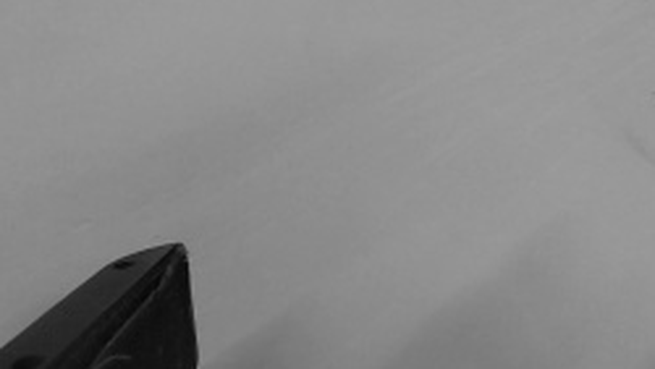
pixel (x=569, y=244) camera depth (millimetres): 135
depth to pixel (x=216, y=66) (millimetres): 165
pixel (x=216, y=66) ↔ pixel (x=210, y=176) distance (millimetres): 37
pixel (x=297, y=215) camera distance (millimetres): 138
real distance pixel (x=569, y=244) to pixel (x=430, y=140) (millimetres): 45
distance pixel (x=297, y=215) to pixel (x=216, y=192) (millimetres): 21
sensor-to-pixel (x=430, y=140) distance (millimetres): 152
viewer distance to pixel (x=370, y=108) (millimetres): 158
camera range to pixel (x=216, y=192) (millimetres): 142
